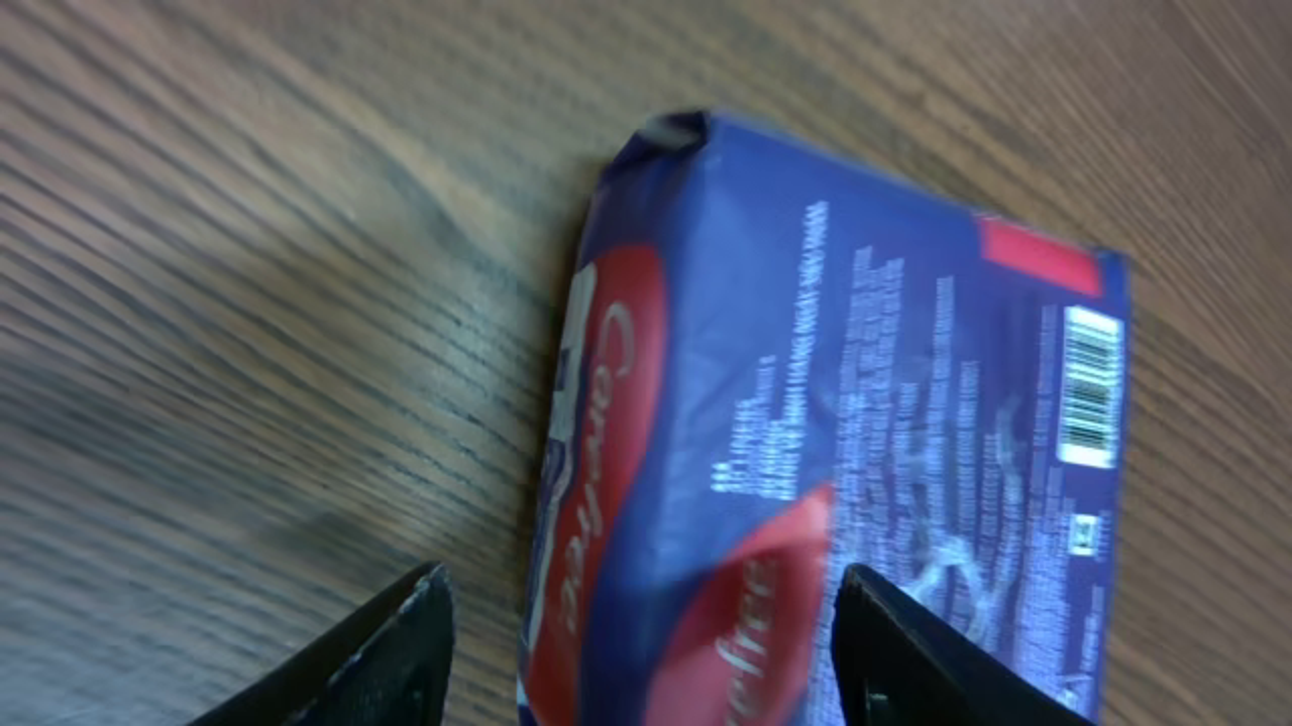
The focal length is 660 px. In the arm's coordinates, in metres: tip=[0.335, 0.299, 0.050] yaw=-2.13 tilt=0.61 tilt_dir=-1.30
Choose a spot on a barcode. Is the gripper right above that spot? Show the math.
Barcode: at (1093, 331)
Going straight down, the gripper lands at: (630, 594)
Error right in the image ≈ 0.100 m
Error up in the image ≈ 0.042 m
Image right, in the arm's axes = (cos(yaw), sin(yaw)) = (cos(-2.13), sin(-2.13)) = (-0.531, -0.848)
Image up, in the arm's axes = (-sin(yaw), cos(yaw)) = (0.848, -0.531)
Move = error right * image right + error up * image up = 0.100 * (-0.531, -0.848) + 0.042 * (0.848, -0.531) = (-0.017, -0.107) m
Target = tip + move = (0.335, 0.299) + (-0.017, -0.107) = (0.318, 0.192) m
Length of the move = sqrt((-0.017)^2 + (-0.107)^2) = 0.108 m
Lined up (within 0.02 m)? 0.108 >= 0.02, so no
